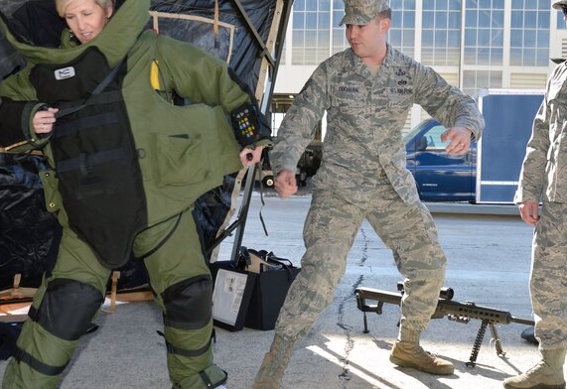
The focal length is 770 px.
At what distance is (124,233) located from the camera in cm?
333

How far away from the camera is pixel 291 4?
6.16 metres

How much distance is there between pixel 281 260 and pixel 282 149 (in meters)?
2.10

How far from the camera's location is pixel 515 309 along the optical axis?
19.8ft

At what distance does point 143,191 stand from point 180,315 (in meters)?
0.63

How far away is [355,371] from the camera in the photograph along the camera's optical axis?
4.32 metres

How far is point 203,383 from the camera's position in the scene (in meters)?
3.73

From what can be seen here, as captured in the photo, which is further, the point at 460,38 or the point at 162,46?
the point at 460,38

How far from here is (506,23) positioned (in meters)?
20.7

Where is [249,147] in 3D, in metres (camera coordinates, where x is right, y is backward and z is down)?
(-0.16, -3.59, -0.22)

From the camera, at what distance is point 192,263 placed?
3596mm

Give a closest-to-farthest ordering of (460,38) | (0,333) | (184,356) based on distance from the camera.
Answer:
(184,356)
(0,333)
(460,38)

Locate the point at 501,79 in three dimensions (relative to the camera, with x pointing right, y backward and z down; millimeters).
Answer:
(5927, -20672, -3112)

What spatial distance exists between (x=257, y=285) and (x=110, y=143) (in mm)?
2164

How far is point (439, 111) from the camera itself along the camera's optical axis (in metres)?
4.05

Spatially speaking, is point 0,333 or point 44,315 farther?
point 0,333

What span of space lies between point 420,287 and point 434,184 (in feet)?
36.2

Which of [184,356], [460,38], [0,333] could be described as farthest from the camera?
[460,38]

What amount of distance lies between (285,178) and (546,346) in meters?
1.59

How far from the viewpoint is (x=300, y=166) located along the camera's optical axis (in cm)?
2099

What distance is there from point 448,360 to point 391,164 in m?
1.37

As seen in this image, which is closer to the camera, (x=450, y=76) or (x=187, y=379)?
(x=187, y=379)

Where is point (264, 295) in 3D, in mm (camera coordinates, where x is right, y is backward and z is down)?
(-127, -5213, 680)
